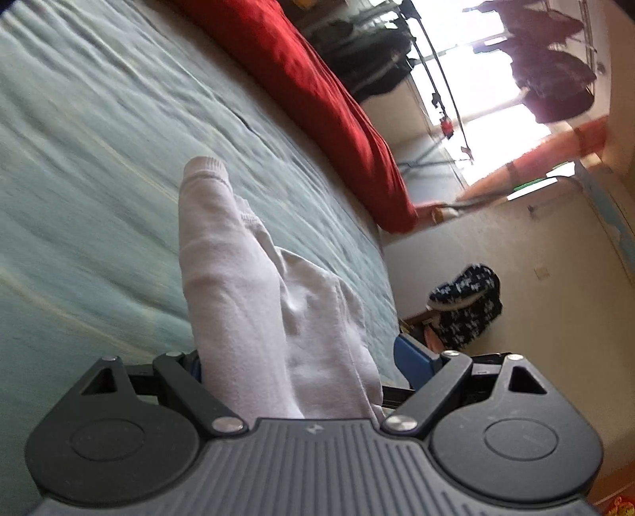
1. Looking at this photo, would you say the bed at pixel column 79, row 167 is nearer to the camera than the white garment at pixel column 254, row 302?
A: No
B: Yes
A
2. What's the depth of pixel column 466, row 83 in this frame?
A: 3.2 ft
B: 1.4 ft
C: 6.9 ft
C
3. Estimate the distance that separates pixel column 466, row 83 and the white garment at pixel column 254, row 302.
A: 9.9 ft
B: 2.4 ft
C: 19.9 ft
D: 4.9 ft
A
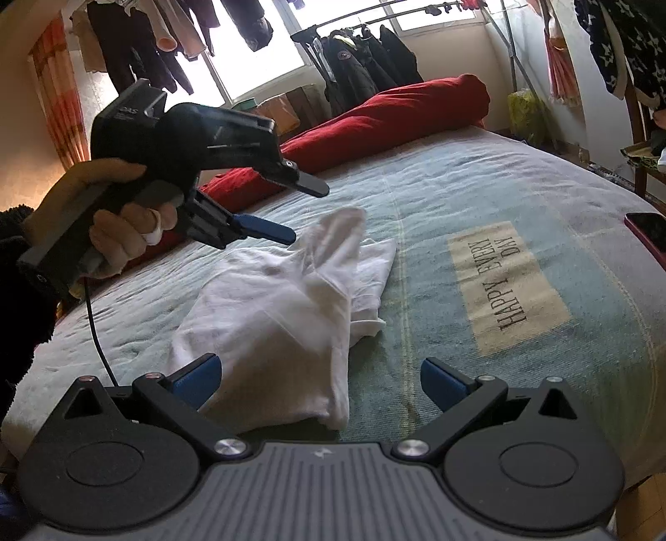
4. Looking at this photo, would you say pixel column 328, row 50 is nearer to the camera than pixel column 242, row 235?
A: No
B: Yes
A
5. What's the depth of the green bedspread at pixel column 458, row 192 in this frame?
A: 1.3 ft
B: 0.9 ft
A
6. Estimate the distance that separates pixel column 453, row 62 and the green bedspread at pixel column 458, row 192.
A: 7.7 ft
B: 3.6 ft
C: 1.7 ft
A
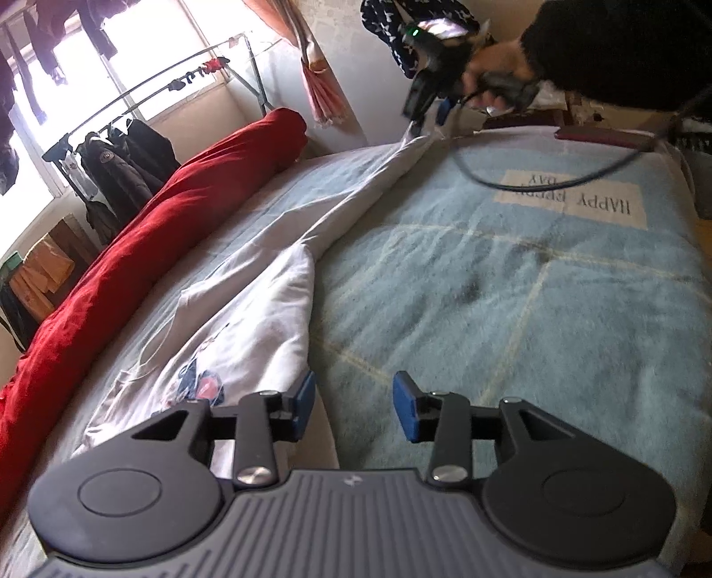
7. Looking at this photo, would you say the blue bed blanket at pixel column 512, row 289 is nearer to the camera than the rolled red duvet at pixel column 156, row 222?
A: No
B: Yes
B
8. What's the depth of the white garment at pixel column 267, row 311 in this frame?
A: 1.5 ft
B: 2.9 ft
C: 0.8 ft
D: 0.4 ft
C
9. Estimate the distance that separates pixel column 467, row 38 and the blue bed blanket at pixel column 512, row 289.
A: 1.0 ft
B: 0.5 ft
A
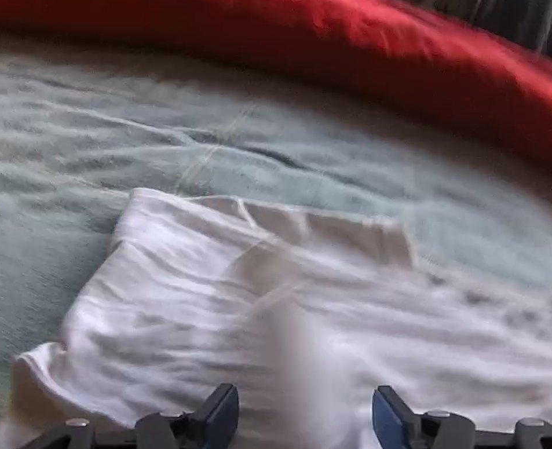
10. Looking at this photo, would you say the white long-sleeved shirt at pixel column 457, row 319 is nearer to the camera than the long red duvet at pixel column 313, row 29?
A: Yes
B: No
A
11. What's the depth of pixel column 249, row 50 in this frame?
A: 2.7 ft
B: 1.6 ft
B
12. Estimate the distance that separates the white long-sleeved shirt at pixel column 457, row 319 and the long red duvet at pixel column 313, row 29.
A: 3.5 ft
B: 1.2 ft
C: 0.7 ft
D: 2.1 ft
B
